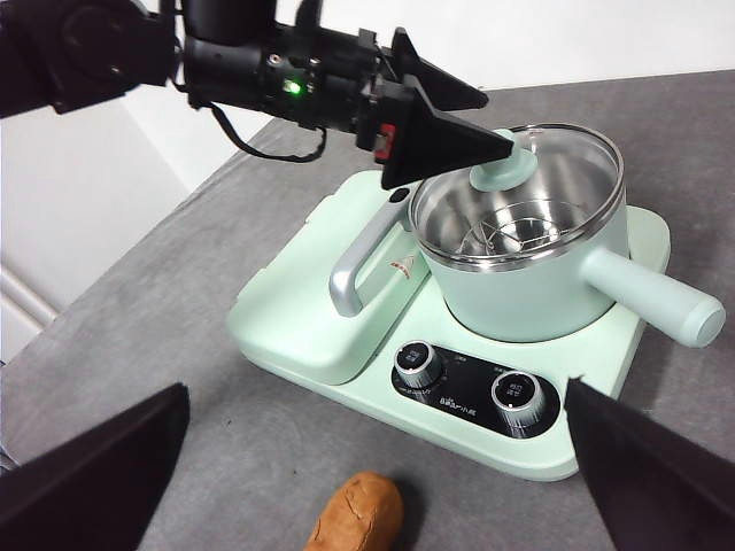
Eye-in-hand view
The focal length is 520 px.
Query: Which of the point at (401, 509) and the point at (153, 505) is at the front, depth-wise? Answer in a sentence.
Result: The point at (153, 505) is nearer.
Query: Could you estimate how far the point at (688, 374) is from the camera in inches? Round it. Tell me briefly.
Result: Estimated at 15 inches.
Query: How far off is the point at (129, 476) from whoever took this picture in inches? Round it. Answer in a sentence.
Result: The depth is 4 inches.
Query: From where this photo was taken, how far away is the point at (706, 119) in inches? Round it. Tell me briefly.
Result: Approximately 23 inches.
Query: what depth is the point at (454, 245) at
Measure in inches. Round it. Answer in a sentence.
Result: It's roughly 17 inches from the lens.
Query: Is the gap between the camera and the point at (620, 210) smaller than 20 inches? (Y/N)
Result: Y.
